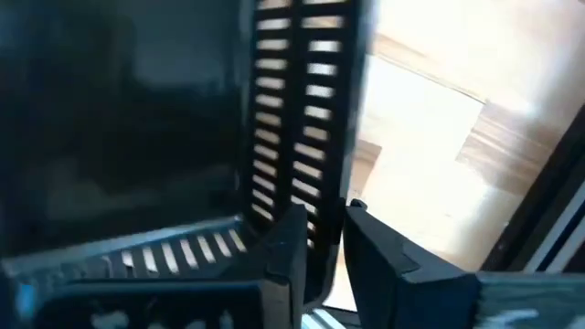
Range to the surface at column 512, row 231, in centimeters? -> 17.2 cm
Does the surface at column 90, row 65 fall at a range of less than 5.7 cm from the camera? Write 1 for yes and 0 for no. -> 0
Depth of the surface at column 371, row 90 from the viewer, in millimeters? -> 134 mm
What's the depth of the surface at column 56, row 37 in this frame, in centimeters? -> 10.2 cm
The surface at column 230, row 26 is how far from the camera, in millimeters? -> 114 mm
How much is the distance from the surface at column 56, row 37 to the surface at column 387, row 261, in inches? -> 5.0 in
